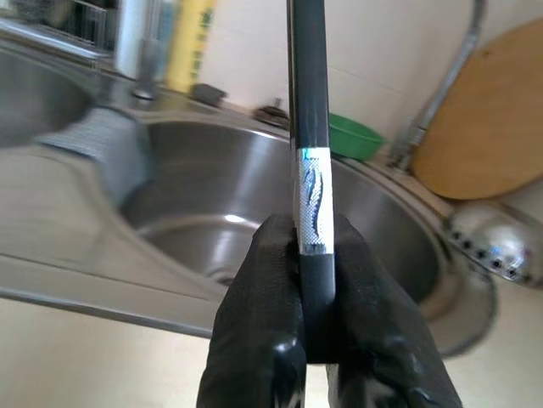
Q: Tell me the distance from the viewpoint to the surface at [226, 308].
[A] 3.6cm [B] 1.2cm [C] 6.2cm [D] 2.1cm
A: [C] 6.2cm
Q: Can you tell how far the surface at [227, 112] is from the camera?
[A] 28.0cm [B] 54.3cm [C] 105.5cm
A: [B] 54.3cm
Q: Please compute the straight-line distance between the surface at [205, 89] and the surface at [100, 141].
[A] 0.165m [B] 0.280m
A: [B] 0.280m
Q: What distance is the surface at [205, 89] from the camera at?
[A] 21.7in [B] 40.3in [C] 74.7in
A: [A] 21.7in
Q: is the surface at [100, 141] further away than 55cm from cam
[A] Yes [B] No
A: [B] No
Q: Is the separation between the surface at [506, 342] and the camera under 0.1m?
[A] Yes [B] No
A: [B] No
